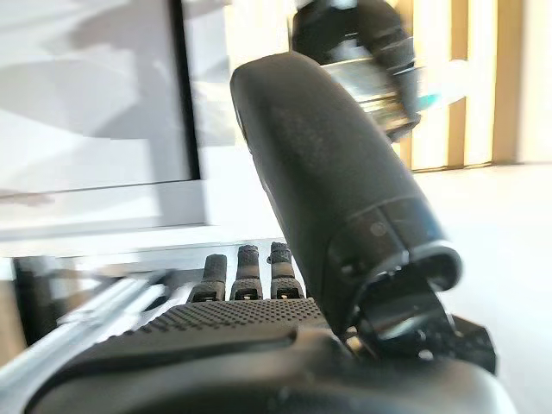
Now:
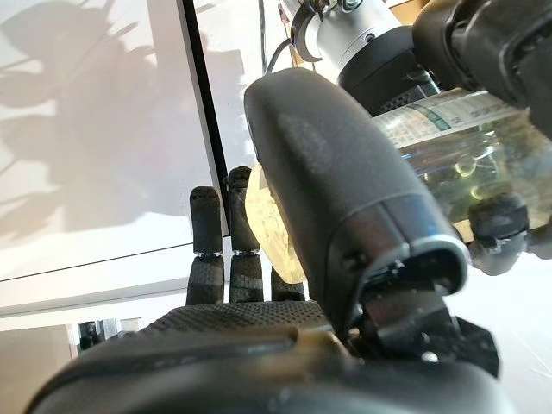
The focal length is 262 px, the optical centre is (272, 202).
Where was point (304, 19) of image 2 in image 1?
out of view
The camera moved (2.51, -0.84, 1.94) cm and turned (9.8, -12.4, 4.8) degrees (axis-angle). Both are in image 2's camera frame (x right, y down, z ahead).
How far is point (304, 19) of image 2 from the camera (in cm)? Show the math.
Match in image 1: out of view, so can't triangulate
Depth by eye ~ 18.1 cm
